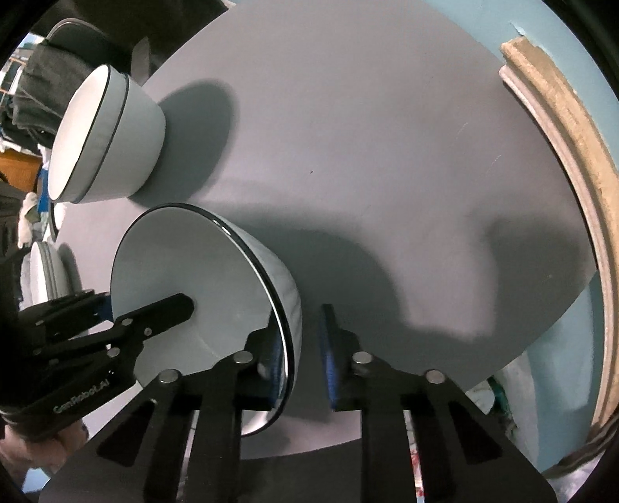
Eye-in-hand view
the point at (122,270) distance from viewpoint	12 centimeters
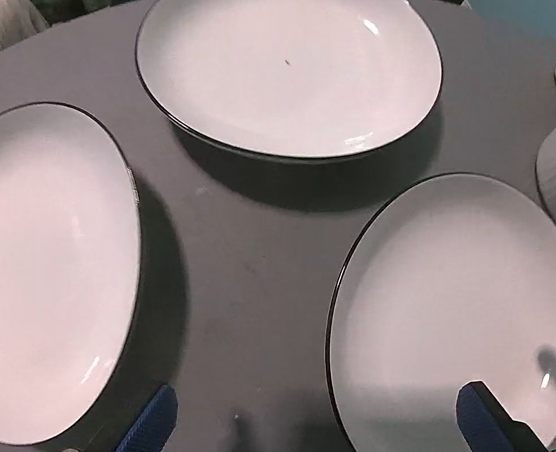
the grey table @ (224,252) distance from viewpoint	17 centimeters
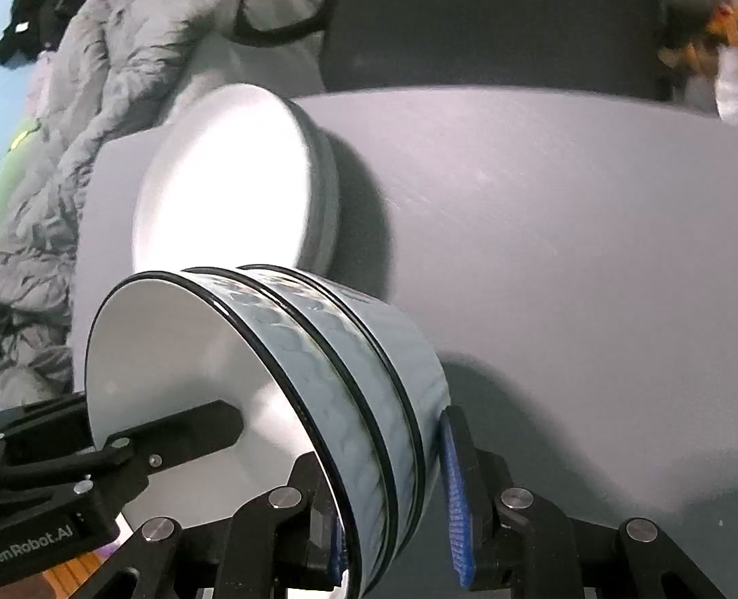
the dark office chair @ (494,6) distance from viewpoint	40 centimeters
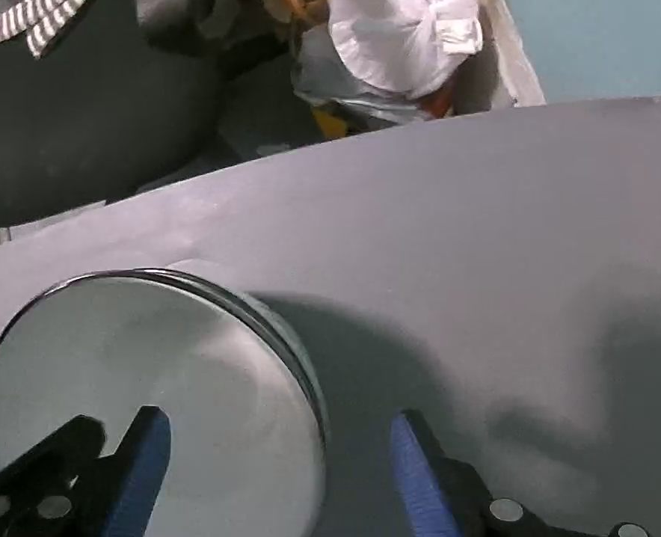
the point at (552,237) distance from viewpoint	17 centimeters
